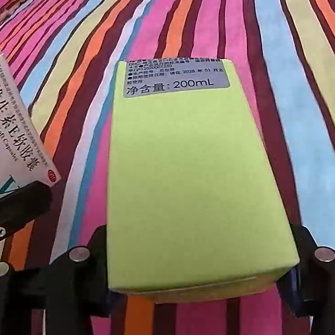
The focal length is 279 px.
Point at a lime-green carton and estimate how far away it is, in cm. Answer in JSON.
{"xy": [194, 175], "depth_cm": 7.8}
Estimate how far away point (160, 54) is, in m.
0.27
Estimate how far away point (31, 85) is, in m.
0.28
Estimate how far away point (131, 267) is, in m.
0.06
